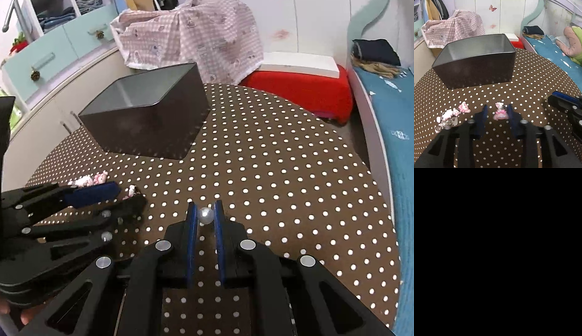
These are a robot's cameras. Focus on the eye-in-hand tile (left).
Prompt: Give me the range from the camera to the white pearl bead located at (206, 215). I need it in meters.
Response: ~0.121 m

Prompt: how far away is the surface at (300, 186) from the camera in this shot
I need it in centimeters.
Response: ~14.3 cm

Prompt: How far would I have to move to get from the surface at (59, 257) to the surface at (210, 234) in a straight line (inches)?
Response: ~4.1 in

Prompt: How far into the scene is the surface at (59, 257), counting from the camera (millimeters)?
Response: ~73 mm

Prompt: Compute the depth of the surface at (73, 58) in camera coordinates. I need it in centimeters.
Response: ~69.7 cm

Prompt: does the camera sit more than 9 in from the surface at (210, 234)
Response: Nope

